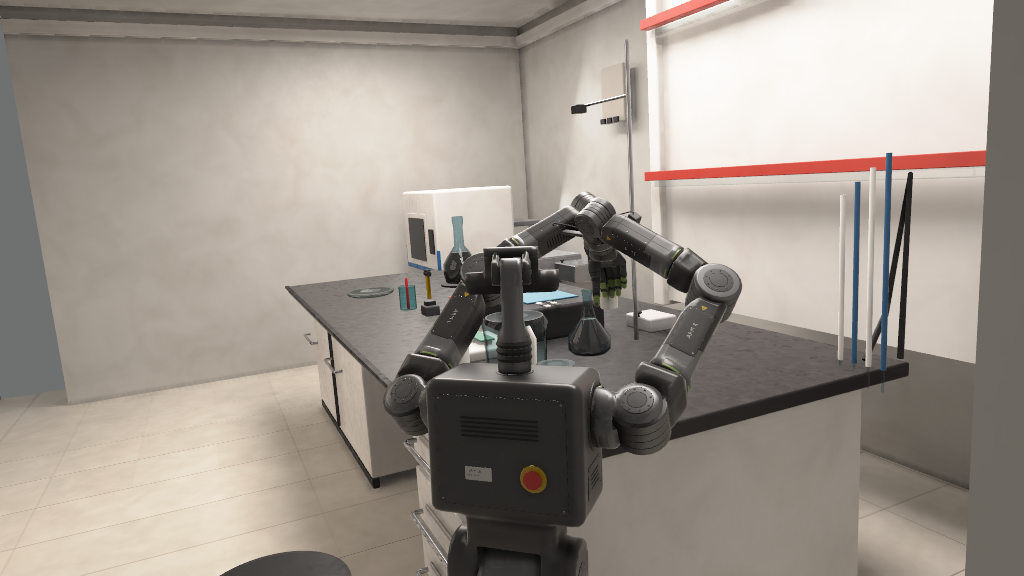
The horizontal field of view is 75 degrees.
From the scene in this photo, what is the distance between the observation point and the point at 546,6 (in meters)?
5.85

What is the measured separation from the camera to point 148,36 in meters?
5.22

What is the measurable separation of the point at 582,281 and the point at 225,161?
10.900 ft

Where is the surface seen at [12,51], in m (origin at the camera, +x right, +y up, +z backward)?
(-3.690, 1.747, -4.916)

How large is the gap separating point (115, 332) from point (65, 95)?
6.140 ft

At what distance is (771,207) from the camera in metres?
2.84

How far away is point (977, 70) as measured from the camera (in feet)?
6.70

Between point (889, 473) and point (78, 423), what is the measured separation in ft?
17.40

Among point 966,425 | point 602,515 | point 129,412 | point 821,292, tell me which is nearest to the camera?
point 602,515

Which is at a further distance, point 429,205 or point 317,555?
point 429,205

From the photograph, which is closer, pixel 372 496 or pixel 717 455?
pixel 717 455

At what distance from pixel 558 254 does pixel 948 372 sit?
233.6 cm

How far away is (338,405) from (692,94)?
9.021 ft

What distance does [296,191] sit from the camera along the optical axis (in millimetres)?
5880

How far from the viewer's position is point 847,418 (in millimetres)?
2163

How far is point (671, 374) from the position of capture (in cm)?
116.1

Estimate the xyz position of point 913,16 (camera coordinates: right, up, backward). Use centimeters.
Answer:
(132.6, 89.7, -219.8)

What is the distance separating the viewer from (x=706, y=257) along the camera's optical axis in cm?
324.8

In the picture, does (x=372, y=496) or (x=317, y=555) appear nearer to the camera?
(x=317, y=555)

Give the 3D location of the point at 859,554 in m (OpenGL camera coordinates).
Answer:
(1.389, -1.065, -2.659)

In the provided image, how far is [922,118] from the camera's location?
2213 millimetres

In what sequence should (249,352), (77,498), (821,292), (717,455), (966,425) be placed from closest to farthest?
(717,455), (821,292), (966,425), (77,498), (249,352)

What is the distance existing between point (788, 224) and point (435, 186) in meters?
4.17
